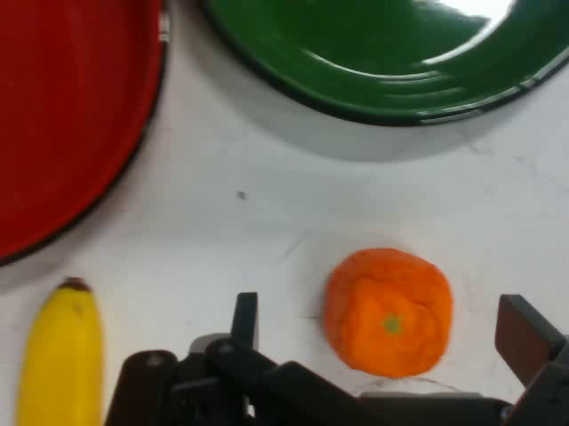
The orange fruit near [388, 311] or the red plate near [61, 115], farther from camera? red plate
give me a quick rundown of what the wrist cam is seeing A white surface with a red dish at the upper left and a green dish at the top, both with dark rims. A yellow banana is at the lower left, and a round orange fruit-like item sits near the black gripper at the bottom. The dishes and the banana are cut off by the frame.
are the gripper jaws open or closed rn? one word Open
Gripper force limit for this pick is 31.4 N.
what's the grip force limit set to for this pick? 31.4 N
